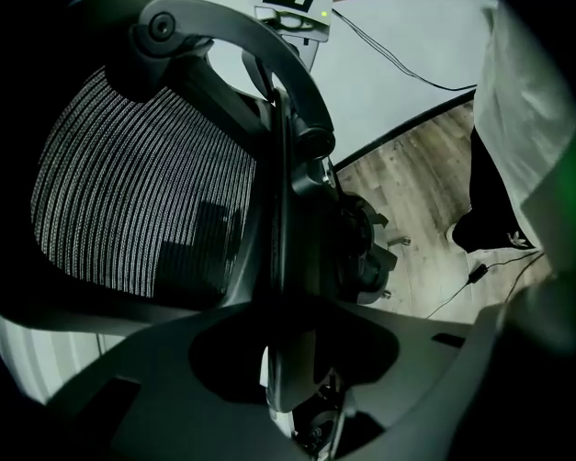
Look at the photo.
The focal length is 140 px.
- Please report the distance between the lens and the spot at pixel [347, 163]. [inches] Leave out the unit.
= 45.5
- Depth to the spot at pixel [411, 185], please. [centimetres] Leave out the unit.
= 74.9
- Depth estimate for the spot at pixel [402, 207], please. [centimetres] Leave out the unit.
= 78.7
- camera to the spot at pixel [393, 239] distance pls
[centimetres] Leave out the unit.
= 81.2
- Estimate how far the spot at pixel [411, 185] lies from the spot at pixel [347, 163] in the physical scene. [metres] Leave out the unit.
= 0.592
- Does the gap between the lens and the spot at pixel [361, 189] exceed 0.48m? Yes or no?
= Yes
